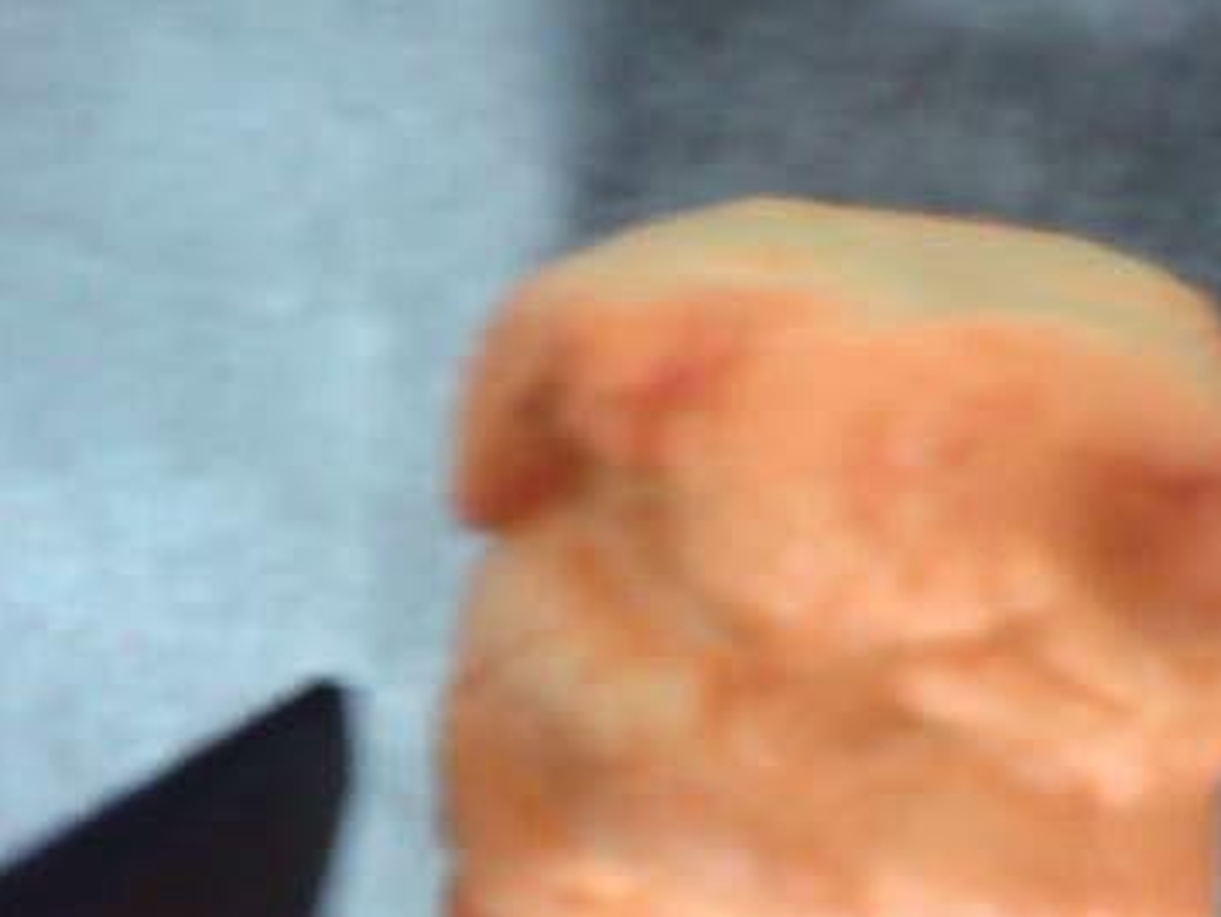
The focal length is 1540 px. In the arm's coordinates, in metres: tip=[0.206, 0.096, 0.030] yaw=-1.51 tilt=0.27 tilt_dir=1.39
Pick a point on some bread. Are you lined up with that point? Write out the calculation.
Bread: pixel (887, 579)
Spot straight below the gripper: (854, 721)
Offset right in the picture ≈ 0.009 m
Offset up in the picture ≈ 0.027 m
Picture right, in the arm's axes = (cos(yaw), sin(yaw)) = (cos(-1.51), sin(-1.51)) = (0.061, -0.998)
Picture up, in the arm's axes = (-sin(yaw), cos(yaw)) = (0.998, 0.061)
Move = offset right × picture right + offset up × picture up = 0.009 × (0.061, -0.998) + 0.027 × (0.998, 0.061) = (0.027, -0.007) m
New position = tip + move = (0.206, 0.096) + (0.027, -0.007) = (0.233, 0.089) m
Distance to move = √(0.027² + (-0.007)²) = 0.028 m
Lined up (within 0.02 m)? 0.028 ≥ 0.02, so no
